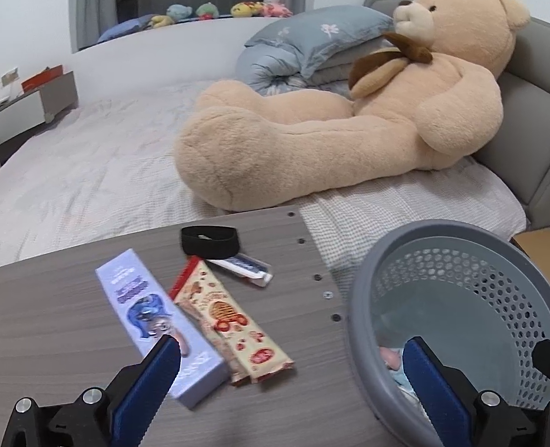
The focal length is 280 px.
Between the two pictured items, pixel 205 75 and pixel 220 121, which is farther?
pixel 205 75

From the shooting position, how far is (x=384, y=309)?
1.083 ft

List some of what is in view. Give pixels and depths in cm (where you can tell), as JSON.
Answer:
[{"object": "black band", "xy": [210, 240]}, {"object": "small white-and-blue packet", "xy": [246, 269], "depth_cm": 24.6}, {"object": "large teddy bear", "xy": [338, 127], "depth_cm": 52.3}, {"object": "wooden table", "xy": [17, 320]}, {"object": "purple box", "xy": [150, 315], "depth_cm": 19.0}, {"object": "bed", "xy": [86, 173], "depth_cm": 65.1}]

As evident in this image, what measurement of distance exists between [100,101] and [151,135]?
1003 mm

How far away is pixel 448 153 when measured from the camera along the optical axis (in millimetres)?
487

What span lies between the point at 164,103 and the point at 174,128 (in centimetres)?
39.1

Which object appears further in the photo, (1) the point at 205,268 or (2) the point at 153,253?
(2) the point at 153,253

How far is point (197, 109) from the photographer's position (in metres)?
0.635

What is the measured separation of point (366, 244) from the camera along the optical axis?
46.7 cm

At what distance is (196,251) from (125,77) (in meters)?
1.672

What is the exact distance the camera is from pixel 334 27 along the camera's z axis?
847 mm

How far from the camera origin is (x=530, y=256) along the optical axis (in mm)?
483

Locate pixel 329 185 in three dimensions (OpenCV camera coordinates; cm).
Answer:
(10.2, -7.3, 52.2)

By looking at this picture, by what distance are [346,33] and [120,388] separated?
1.134m

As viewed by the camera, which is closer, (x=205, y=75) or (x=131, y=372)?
(x=131, y=372)

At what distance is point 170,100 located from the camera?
45.95 inches

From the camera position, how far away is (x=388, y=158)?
1.739 ft

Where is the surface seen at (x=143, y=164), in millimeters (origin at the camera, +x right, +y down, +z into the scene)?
(-337, -159, 660)
